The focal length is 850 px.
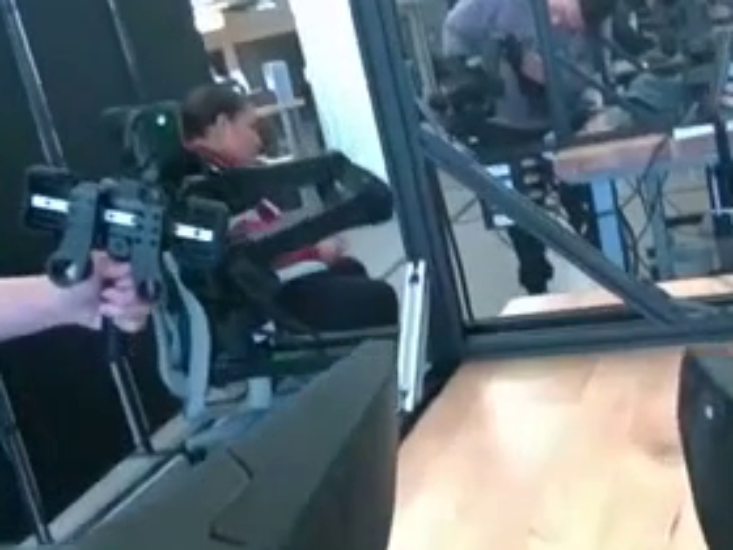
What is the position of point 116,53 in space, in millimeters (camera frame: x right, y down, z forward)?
(-893, -801, 3161)

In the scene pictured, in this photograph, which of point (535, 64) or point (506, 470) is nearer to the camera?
point (506, 470)

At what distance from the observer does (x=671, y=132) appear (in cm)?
188.3

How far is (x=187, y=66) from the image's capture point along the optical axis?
3.525 m

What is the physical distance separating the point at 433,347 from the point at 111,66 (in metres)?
2.603

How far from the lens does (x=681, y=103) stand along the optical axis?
2074 millimetres

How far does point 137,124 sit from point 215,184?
0.133 meters

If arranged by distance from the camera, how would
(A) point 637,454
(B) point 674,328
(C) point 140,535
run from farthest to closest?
(B) point 674,328
(A) point 637,454
(C) point 140,535

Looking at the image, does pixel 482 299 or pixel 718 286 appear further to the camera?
pixel 482 299

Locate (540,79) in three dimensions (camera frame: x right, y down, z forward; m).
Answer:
(0.458, -0.511, 2.180)

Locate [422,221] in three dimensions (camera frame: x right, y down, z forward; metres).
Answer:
(0.056, -0.052, 0.819)

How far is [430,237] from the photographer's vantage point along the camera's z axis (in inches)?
32.42

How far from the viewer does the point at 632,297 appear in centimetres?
76.7

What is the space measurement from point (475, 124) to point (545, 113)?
18.9 cm

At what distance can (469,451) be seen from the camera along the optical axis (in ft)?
2.154

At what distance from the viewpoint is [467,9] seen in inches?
88.36

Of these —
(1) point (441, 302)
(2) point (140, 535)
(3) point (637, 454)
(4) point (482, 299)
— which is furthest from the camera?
(4) point (482, 299)

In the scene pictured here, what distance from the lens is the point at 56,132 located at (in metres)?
2.874

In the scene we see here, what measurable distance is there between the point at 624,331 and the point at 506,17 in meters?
1.596

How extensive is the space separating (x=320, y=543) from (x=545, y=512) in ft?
1.653

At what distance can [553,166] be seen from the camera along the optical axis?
2013 millimetres

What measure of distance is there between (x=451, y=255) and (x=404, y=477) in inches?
10.48
